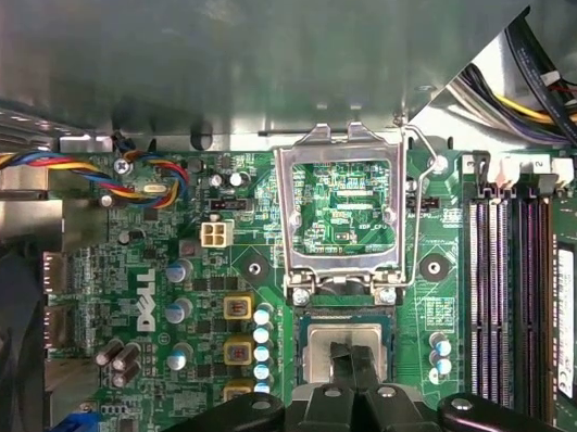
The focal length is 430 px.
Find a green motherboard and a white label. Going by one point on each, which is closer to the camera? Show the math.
Green motherboard: pixel (151, 266), depth ≈ 18.2 cm
White label: pixel (564, 255), depth ≈ 16.0 cm
Compare the depths: 16.0 < 18.2
Answer: white label
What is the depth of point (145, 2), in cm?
6.2
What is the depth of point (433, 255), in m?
0.181
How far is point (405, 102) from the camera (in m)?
0.130
